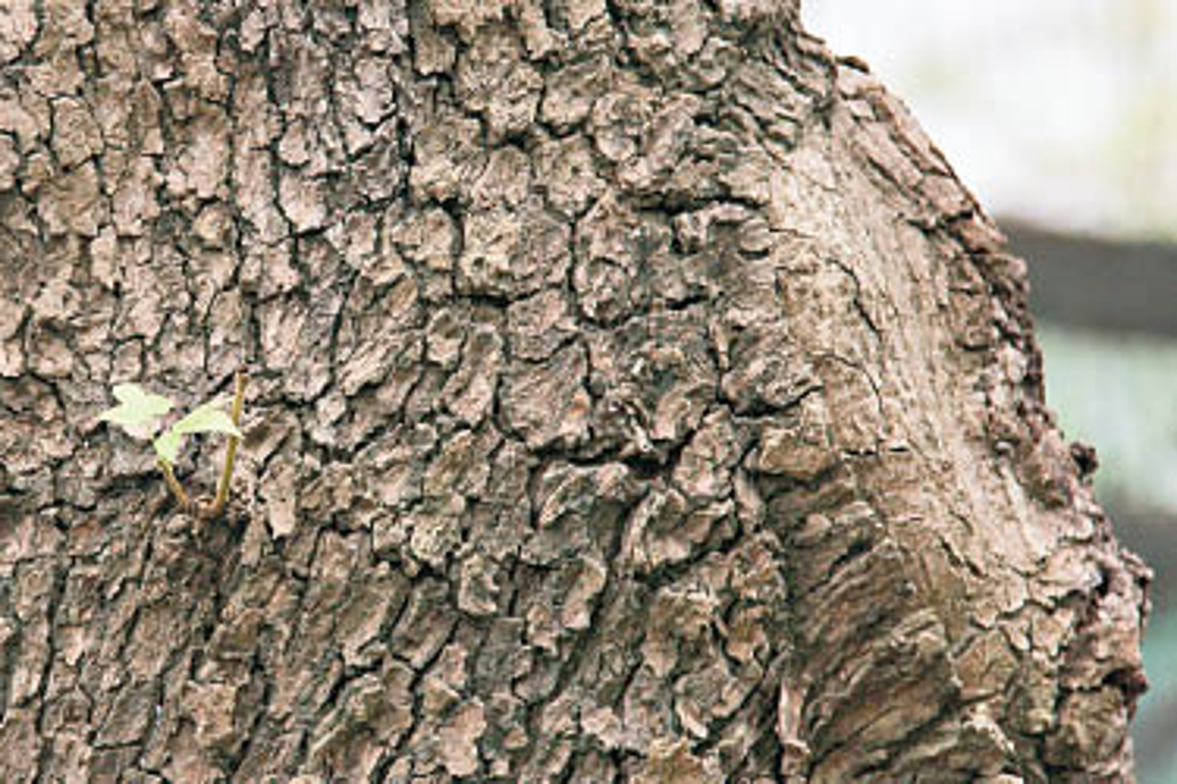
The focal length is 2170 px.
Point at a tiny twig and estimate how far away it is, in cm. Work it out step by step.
Pixel: (230, 453)
Opposite edges: (211, 519), (243, 374)
Size in pixels = √((243 − 211)² + (519 − 374)²) = 148 px
Actual size ≈ 6.4 cm
Distance = focal length × actual size / size in pixels = 2170 × 6.4 / 148 = 93.8 cm
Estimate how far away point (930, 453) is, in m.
1.013
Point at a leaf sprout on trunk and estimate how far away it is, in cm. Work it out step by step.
Pixel: (183, 428)
Opposite edges: (120, 384), (230, 478)
Size in pixels = √((230 − 120)² + (478 − 384)²) = 145 px
Actual size ≈ 6.1 cm
Distance = focal length × actual size / size in pixels = 2170 × 6.1 / 145 = 91.3 cm
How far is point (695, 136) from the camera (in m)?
1.010
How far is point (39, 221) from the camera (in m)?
0.981
